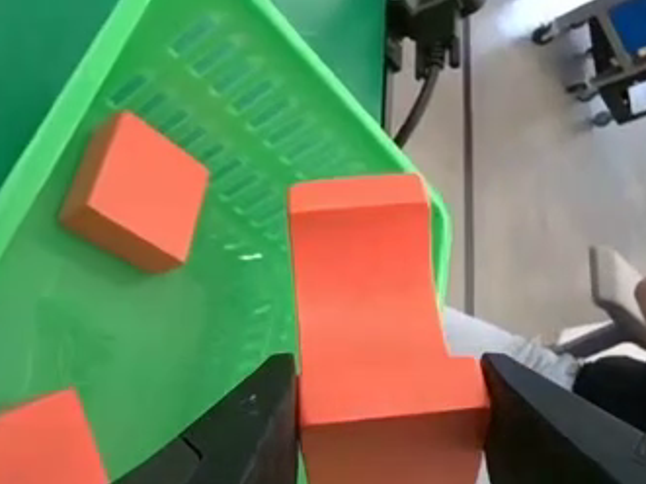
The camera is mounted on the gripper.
Input: Is the separation between point column 473, row 373 and the camera under 20 cm?
Output: yep
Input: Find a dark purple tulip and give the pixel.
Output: I don't see any dark purple tulip in this image.
Input: Any green tray in view?
Output: yep
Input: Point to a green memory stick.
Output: This photo doesn't show any green memory stick.
Input: Find a red block. Give the pixel, then the depth in centimeters.
Output: column 367, row 315, 11.7 cm
